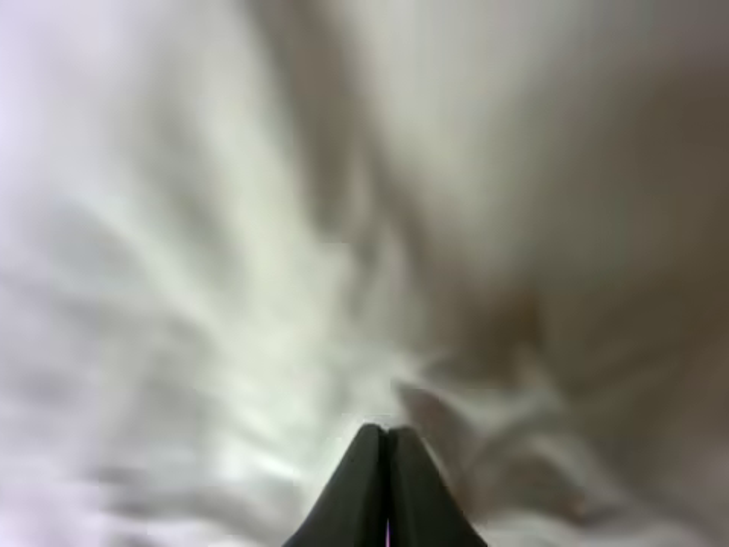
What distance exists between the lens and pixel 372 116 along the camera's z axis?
103mm

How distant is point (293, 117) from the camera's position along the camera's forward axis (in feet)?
0.354

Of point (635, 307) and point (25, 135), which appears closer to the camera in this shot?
point (635, 307)

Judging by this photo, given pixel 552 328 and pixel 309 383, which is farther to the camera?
pixel 309 383

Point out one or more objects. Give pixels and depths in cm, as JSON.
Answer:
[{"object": "cloth", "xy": [208, 228], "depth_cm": 12.2}]

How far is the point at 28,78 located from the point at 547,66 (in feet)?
0.429

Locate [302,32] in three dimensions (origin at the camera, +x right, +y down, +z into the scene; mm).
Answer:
(-13, -50, 103)

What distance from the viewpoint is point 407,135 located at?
0.102 m

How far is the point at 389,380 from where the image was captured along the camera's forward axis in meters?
0.117

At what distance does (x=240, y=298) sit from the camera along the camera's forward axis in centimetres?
12.4

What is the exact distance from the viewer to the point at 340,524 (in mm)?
58

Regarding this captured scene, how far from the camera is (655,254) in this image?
0.090 meters

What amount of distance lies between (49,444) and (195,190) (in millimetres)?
99

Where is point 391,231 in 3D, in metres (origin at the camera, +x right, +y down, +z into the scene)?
(0.006, -0.009, 0.110)

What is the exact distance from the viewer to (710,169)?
0.267 feet

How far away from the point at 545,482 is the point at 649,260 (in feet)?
0.178

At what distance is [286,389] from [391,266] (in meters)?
0.043

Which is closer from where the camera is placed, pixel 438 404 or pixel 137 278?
pixel 438 404
